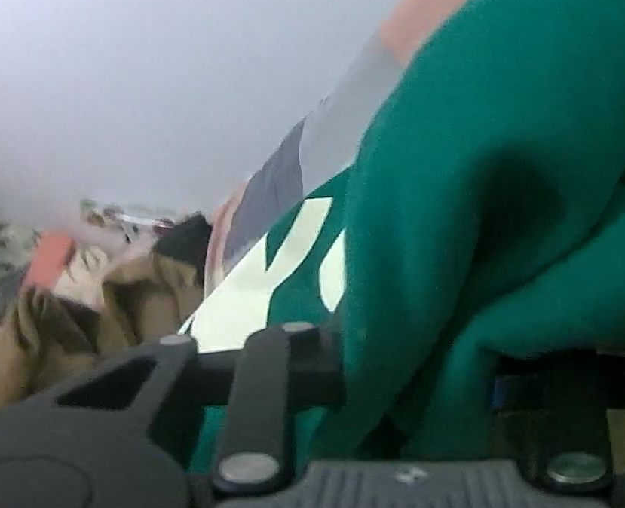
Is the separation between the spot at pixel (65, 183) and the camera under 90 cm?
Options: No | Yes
No
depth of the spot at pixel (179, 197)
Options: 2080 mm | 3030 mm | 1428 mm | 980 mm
2080 mm
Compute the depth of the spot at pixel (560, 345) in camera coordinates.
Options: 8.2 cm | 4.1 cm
8.2 cm
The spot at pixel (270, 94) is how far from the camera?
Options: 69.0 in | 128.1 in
69.0 in
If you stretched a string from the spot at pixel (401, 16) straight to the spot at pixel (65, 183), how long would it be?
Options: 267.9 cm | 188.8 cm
188.8 cm
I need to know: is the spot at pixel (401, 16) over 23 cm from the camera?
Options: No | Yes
Yes
